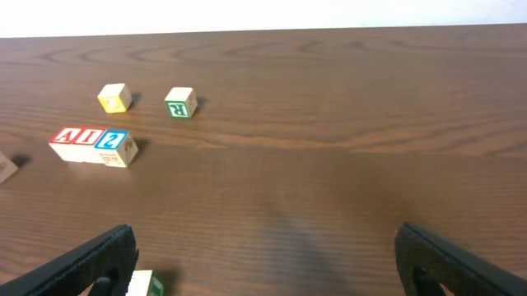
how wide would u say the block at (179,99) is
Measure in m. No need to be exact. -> 0.04 m
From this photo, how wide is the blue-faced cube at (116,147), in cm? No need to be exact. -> 4 cm
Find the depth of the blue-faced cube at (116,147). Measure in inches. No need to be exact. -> 11 in
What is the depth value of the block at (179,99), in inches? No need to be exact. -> 14 in
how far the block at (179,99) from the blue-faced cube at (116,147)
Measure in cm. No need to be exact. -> 10 cm
